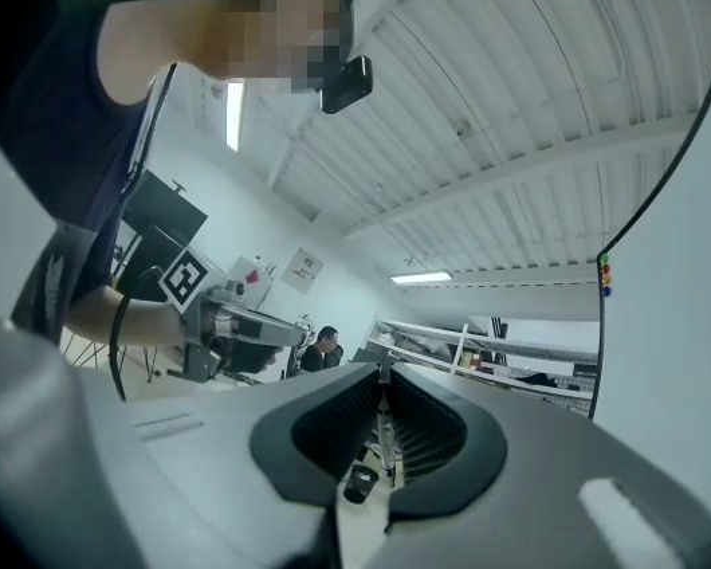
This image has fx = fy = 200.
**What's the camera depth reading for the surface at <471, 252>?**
roughly 2.34 metres

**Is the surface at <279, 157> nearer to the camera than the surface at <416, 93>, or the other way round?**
the surface at <416, 93>

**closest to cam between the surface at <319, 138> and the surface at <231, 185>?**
the surface at <319, 138>

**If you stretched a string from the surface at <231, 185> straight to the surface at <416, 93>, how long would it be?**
roughly 2.75 metres

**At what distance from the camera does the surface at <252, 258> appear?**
roughly 2.77 metres

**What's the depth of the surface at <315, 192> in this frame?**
roughly 2.79 metres

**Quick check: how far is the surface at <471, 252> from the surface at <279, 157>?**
roughly 2.69 metres

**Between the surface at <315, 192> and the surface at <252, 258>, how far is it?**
roughly 1.29 metres

